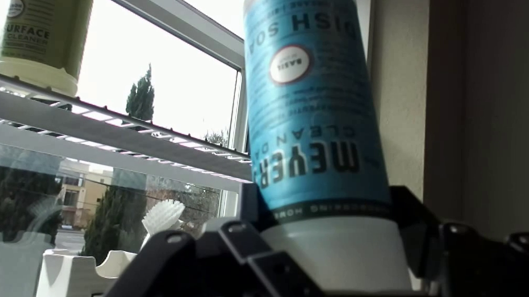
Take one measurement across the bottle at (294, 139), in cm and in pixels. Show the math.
Actual span ≈ 5.3 cm
Edges: (250, 148), (377, 123)
Span in the image = √((377 - 250)² + (148 - 123)²) = 129 px
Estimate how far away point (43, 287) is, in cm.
46.3
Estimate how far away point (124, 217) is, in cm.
84.1
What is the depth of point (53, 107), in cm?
34.9
